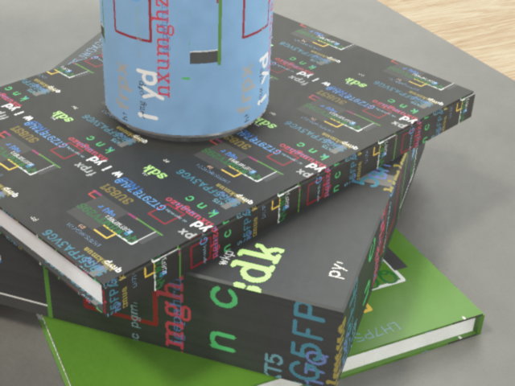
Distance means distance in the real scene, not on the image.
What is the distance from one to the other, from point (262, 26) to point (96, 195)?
8.8cm

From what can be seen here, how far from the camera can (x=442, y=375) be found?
32.6 centimetres

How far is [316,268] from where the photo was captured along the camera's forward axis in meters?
0.299

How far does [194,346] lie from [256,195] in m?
0.057

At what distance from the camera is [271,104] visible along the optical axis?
1.224 ft

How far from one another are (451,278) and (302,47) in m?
0.131

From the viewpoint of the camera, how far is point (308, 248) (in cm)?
30.9

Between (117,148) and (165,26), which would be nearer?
(165,26)

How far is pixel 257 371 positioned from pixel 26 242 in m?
0.090

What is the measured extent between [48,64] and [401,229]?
250mm

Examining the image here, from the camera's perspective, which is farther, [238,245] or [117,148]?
[117,148]

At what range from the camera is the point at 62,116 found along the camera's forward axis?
35.8 cm

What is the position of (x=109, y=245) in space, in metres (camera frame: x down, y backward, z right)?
(0.017, -0.285, -0.047)

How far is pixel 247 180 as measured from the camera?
1.056ft

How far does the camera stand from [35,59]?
542 mm

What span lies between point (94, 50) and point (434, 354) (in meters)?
0.224

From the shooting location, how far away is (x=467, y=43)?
111.50 inches

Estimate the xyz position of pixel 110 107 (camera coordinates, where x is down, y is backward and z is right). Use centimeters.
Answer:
(-3.3, -35.0, -5.7)

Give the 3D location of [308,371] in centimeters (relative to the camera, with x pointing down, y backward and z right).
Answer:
(6.0, -30.0, 1.7)

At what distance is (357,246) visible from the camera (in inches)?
12.24
